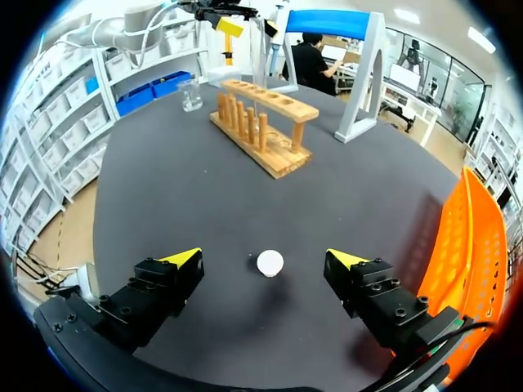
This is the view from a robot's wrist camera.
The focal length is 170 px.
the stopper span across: 2.2 cm
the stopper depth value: 13.3 cm
